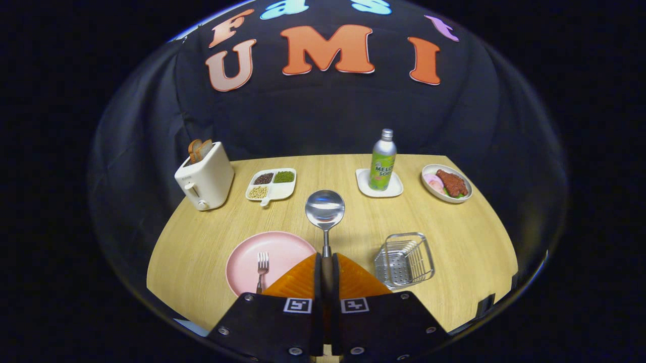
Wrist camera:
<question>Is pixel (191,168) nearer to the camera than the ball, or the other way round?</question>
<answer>not in frame</answer>
<question>What is the depth value of pixel (233,143)?</question>
<answer>roughly 30.3in</answer>
